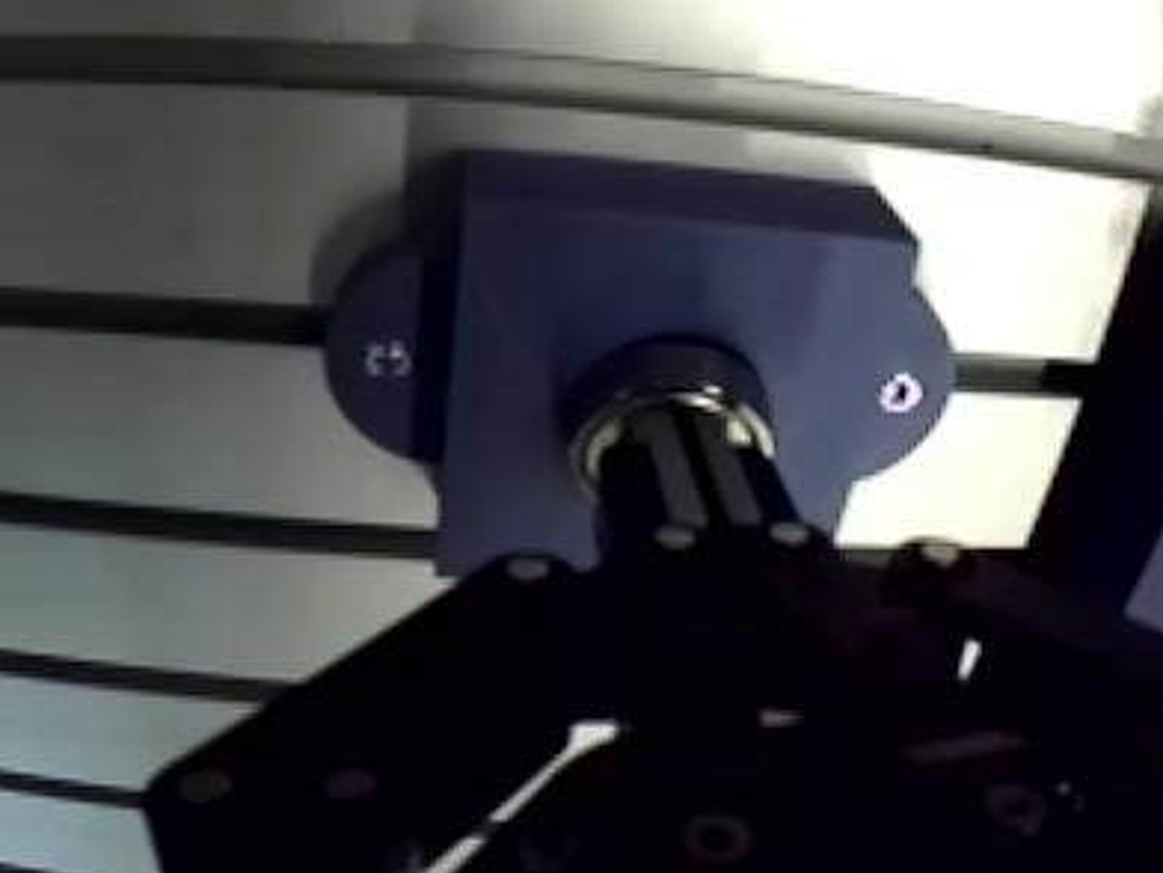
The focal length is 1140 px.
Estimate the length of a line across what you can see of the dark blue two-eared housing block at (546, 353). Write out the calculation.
True span ≈ 11.1 cm
Edges: (328, 374), (939, 316)
Apparent span = √((939 - 328)² + (374 - 316)²) = 614 px
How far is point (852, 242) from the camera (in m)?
0.178
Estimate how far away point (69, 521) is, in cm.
23.6
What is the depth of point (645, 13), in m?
0.181
